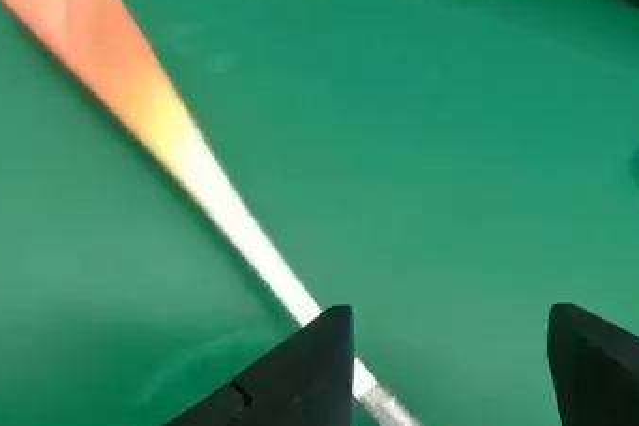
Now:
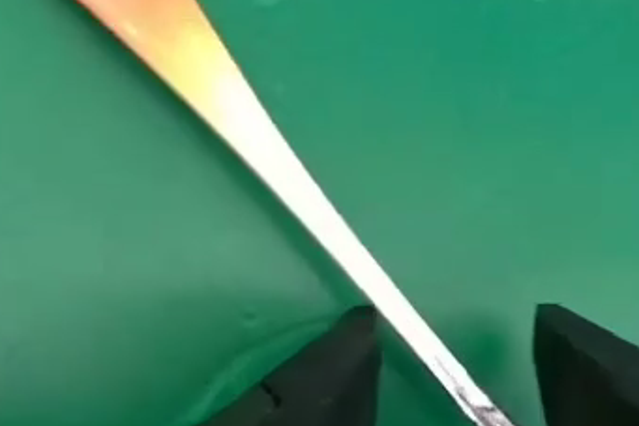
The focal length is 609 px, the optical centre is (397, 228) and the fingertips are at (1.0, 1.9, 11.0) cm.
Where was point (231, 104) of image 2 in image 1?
[188, 153]
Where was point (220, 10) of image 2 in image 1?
[180, 74]
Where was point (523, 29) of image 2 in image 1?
[419, 95]
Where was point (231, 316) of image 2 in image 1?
[177, 323]
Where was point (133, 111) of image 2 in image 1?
[104, 154]
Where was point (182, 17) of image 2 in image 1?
[149, 79]
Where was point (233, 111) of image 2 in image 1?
[190, 159]
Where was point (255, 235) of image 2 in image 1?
[200, 258]
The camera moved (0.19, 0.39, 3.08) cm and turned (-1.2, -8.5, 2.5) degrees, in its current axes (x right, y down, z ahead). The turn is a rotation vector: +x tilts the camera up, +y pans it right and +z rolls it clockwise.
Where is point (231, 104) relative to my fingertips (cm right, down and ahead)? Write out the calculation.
Match in image 1: (188, 153)
Lens distortion: small
Corrected for the turn = (188, 153) rotated by (1.2, 8.5, -2.5) degrees = (281, 150)
Parallax in x = 281 - 231 = 50 px
Pixels from centre = 281 - 397 = -116 px
Depth = (focal length * move right - pixels from centre * move ahead) / parallax = (609 * 0.19 - (-116) * 3.08) / 50 = (115.71 - (-357.28)) / 50 = 472.99 / 50 = 9.5 cm
Right of the camera = (x - centre x) * depth / focal length = (231 - 397) * 9.5 / 609 = -2.6 cm
Down from the camera = (y - centre y) * depth / focal length = (104 - 228) * 9.5 / 609 = -1.9 cm
Offset = (right, down, depth) - fingertips = (-2.6, -1.9, 9.5) - (1.0, 1.9, 11.0) = (-3.6, -3.8, -1.5) cm
Between the fingers? no
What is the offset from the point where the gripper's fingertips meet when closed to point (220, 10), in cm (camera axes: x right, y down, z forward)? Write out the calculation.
Match in image 1: (180, 74)
Lens distortion: small
Corrected for the turn = (180, 74) rotated by (1.2, 8.5, -2.5) degrees = (270, 74)
Parallax in y = 74 - 10 = 64 px
Pixels from centre = 74 - 228 = -154 px
Depth = (focal length * move down - pixels from centre * move ahead) / parallax = (609 * 0.39 - (-154) * 3.08) / 64 = (237.51 - (-474.32)) / 64 = 711.83 / 64 = 11.1 cm
Right of the camera = (x - centre x) * depth / focal length = (220 - 397) * 11.1 / 609 = -3.2 cm
Down from the camera = (y - centre y) * depth / focal length = (10 - 228) * 11.1 / 609 = -4.0 cm
Offset = (right, down, depth) - fingertips = (-3.2, -4.0, 11.1) - (1.0, 1.9, 11.0) = (-4.2, -5.9, 0.1) cm
Between the fingers? no
